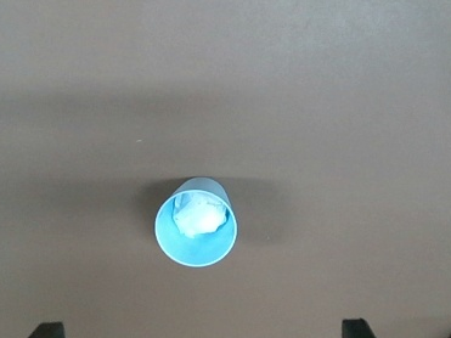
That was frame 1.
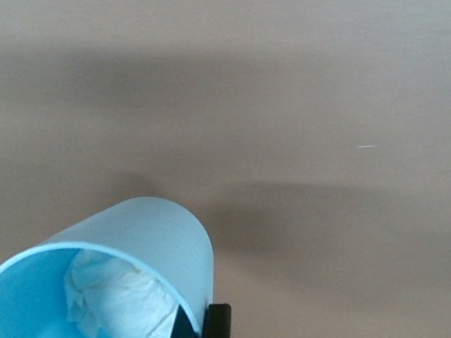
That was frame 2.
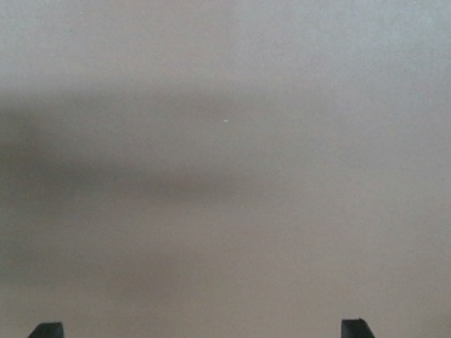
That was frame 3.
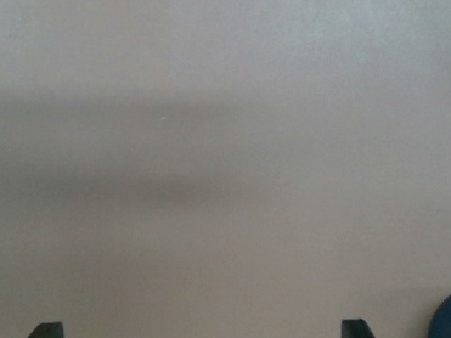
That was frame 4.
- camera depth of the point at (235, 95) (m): 0.558
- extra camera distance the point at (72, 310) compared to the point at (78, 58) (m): 0.091
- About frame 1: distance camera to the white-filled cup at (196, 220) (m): 0.490
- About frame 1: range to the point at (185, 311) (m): 0.559
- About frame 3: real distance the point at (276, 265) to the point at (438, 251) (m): 0.192
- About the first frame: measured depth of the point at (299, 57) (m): 0.477
